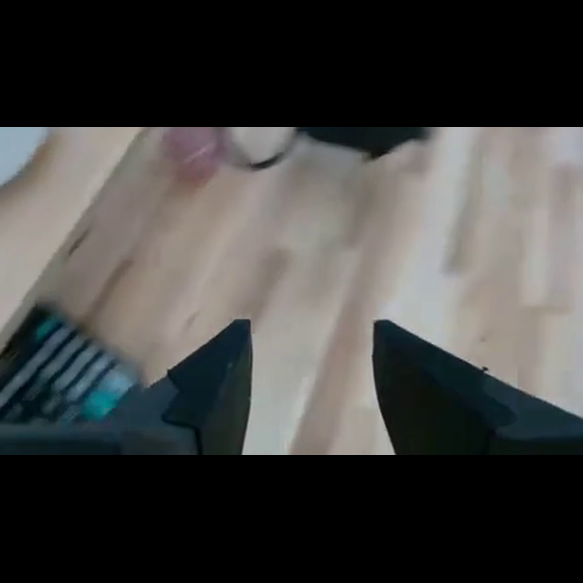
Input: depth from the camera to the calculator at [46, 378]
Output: Maybe 350 mm.
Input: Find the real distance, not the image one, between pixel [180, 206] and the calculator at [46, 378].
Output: It's about 215 mm.
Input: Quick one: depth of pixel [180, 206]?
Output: That's 463 mm.
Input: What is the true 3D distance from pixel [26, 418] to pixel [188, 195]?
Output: Estimated: 264 mm.
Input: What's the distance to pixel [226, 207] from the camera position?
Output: Looks like 468 mm.
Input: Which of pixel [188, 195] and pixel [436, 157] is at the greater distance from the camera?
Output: Pixel [436, 157] is deeper.
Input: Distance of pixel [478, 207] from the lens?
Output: 514 mm.
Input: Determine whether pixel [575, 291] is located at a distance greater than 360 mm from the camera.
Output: yep
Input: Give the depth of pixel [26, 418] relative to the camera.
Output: Roughly 336 mm from the viewpoint.
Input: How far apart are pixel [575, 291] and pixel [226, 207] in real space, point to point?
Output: Straight line: 394 mm.
